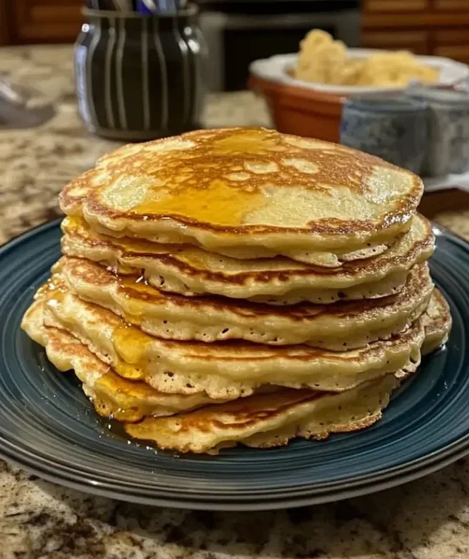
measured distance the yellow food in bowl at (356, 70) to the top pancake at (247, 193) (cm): 35
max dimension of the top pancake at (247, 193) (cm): 16
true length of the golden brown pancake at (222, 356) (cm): 16
